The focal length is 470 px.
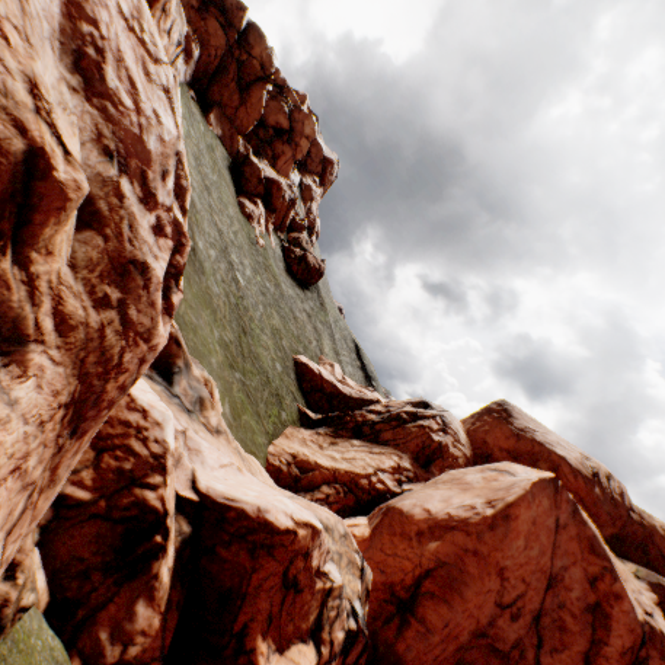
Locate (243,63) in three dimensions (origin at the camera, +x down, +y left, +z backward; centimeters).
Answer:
(-2969, 986, -5127)

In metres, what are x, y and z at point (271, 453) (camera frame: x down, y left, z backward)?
(8.30, 4.24, -31.94)

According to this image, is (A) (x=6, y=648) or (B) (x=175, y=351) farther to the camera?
(B) (x=175, y=351)

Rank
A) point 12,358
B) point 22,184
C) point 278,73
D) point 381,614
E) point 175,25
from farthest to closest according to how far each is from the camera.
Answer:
point 278,73 > point 175,25 > point 381,614 > point 12,358 > point 22,184

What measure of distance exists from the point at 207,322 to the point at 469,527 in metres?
20.0

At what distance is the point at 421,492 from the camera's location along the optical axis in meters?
25.3

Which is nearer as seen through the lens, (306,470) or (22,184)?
(22,184)

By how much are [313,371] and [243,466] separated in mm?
30174

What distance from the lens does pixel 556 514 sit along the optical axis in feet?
75.0

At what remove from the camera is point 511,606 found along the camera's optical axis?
70.4 ft

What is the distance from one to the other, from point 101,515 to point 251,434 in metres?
23.6

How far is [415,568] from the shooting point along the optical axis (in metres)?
19.4

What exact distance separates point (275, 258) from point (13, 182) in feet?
180

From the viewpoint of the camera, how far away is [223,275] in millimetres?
37214

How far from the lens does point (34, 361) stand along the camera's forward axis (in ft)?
10.3

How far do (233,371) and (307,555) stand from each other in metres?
23.1

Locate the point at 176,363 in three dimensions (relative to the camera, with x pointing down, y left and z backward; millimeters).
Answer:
(994, 5096, -15117)

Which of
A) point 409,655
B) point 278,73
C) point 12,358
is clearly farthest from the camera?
point 278,73

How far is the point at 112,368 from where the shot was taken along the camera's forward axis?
393 centimetres

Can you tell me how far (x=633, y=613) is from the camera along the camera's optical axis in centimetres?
2364

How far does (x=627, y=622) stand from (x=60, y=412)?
29600mm

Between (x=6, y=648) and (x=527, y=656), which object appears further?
(x=527, y=656)

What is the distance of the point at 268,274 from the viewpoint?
2012 inches
